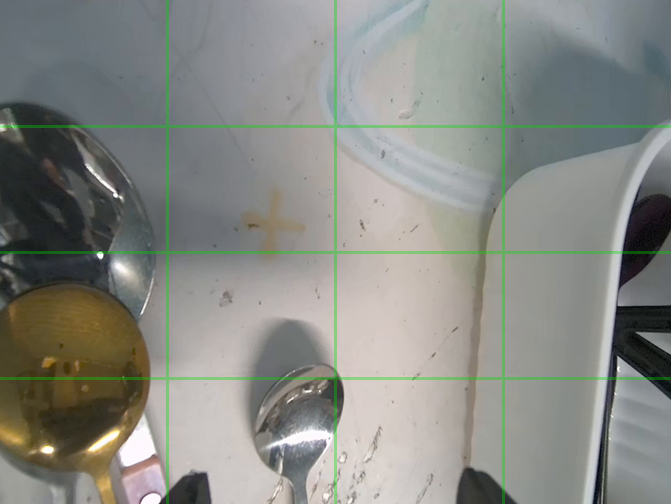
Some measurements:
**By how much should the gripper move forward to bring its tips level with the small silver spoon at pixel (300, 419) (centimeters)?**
2.8 cm

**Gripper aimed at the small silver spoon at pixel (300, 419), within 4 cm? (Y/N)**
Y

